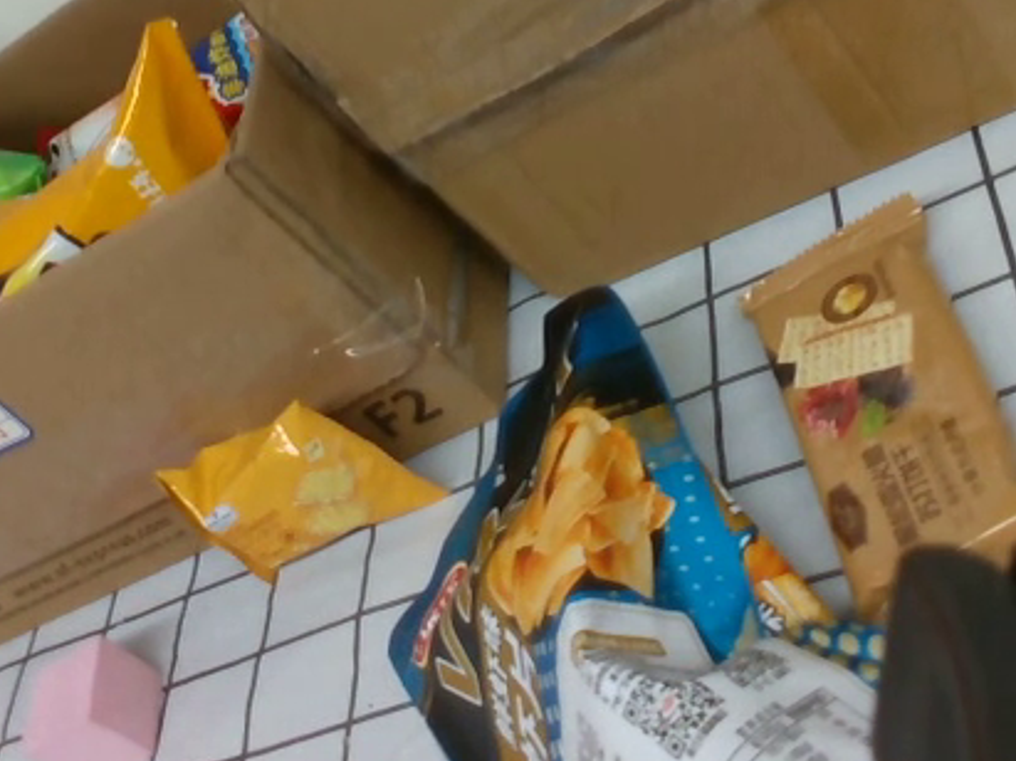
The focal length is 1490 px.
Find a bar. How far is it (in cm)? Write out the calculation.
Position in the image: (886, 408)
Edges: (808, 473), (988, 378)
Apparent span = sqrt((988 - 808)^2 + (473 - 378)^2) = 204 px
Physical span: about 5.4 cm
Distance from the camera = focal length * physical span / apparent span = 1490 * 5.4 / 204 = 39.4 cm
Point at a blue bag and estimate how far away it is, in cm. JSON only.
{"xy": [601, 567], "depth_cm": 37.8}
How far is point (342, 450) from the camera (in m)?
0.54
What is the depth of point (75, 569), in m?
0.63
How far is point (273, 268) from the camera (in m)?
0.49
